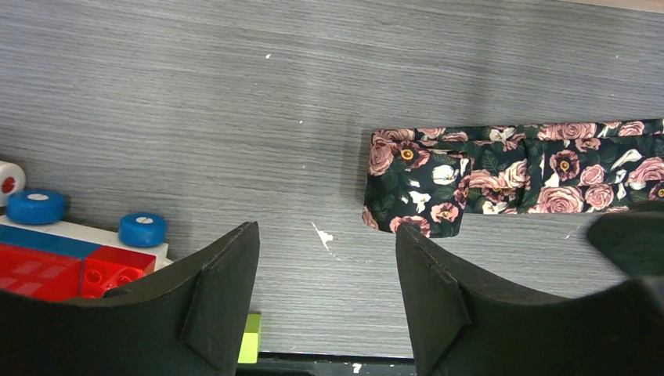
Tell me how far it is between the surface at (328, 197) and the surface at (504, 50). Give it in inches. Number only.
6.1
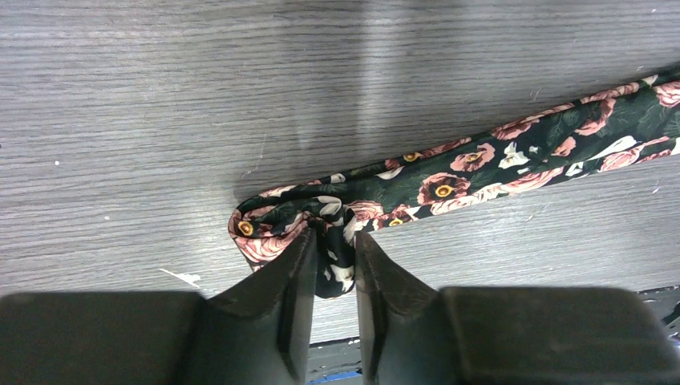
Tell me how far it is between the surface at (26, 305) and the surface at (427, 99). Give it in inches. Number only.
5.0
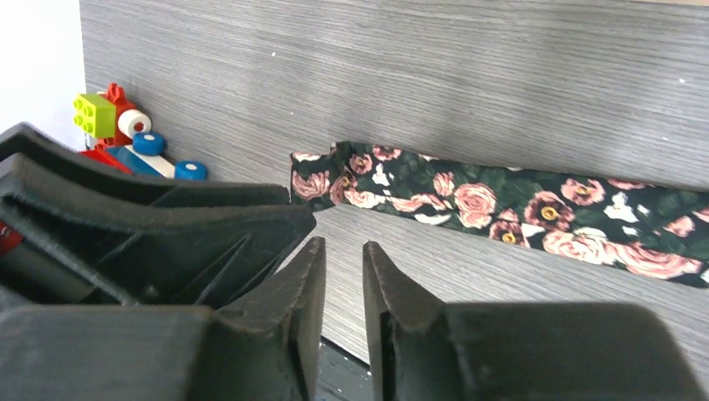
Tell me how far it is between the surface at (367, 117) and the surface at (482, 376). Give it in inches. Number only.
8.8
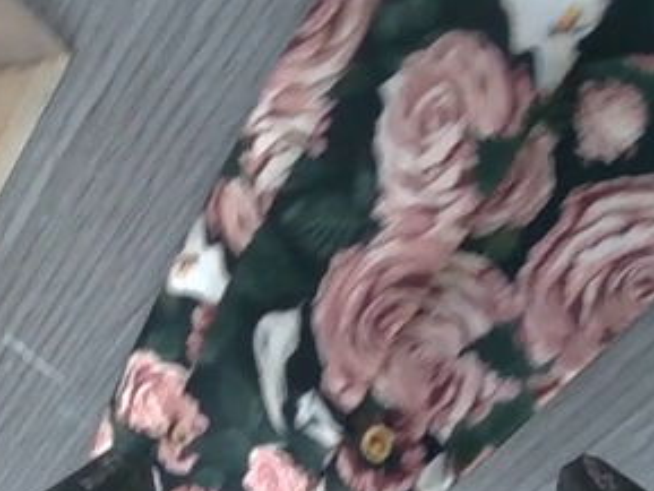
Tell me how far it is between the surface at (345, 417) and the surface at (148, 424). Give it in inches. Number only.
1.7
